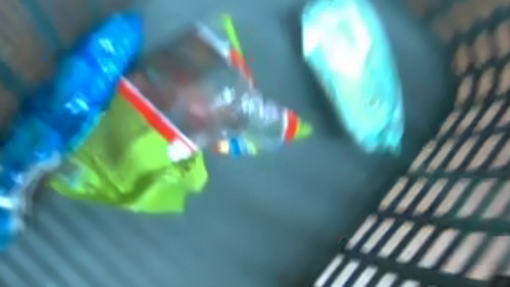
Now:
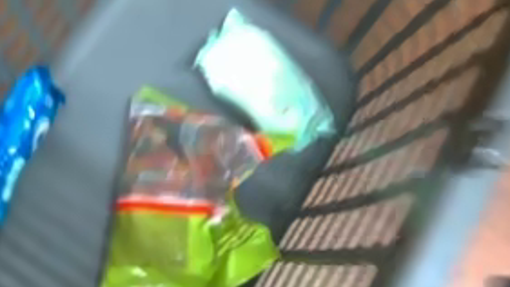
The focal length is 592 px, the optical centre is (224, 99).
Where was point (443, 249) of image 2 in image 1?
out of view
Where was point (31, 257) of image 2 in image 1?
[83, 206]
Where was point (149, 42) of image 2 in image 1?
out of view
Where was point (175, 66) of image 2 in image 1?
[264, 30]
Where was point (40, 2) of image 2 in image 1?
out of view
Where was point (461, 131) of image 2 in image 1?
out of view
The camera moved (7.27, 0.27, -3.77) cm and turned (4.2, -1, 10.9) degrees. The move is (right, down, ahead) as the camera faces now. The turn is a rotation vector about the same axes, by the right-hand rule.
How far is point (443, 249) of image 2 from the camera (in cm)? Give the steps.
Match in image 1: out of view, so can't triangulate
Depth by eye ≈ 21.9 cm
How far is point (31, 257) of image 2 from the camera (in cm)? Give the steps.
Match in image 1: (83, 206)
Lens distortion: small
Corrected for the turn = (83, 206) rotated by (-4.2, 1, -10.9) degrees = (119, 275)
Disparity in x = 119 - 31 = 88 px
Pixels from centre = 119 - 224 = -105 px
Depth = (focal length × move right - pixels from centre × move ahead) / disparity = (592 × 7.27 - (-105) × (-3.77)) / 88 = (4303.84 - 395.85) / 88 = 3907.99 / 88 = 44.4 cm
